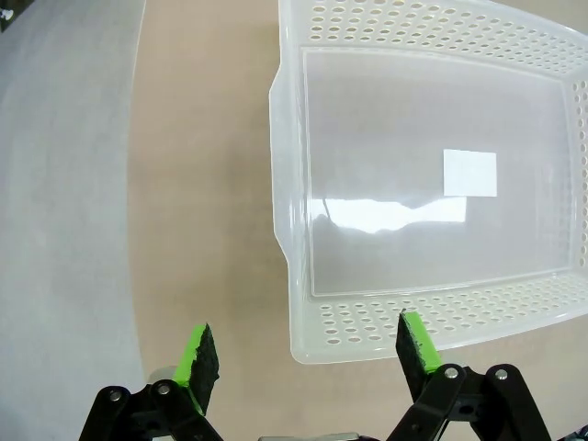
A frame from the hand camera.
Q: Which is at less depth: the surface at [470, 226] or the surface at [445, 17]?
A: The surface at [445, 17].
Q: For this photo, is the shallow white lattice-sided plastic basket @ [280, 184] or the surface at [50, 25] closer to the camera?
A: The shallow white lattice-sided plastic basket @ [280, 184].
Q: I'm trying to tell which is farther from the camera, the surface at [249, 190] or the surface at [89, 311].
A: The surface at [89, 311].
Q: Guess how far the surface at [320, 16] is from the lens. (Unit: millimeters)
A: Roughly 170 mm.
Q: In the actual world, the shallow white lattice-sided plastic basket @ [280, 184] is how far from the surface at [470, 226]? (Unit: millimeters)
A: Roughly 165 mm.
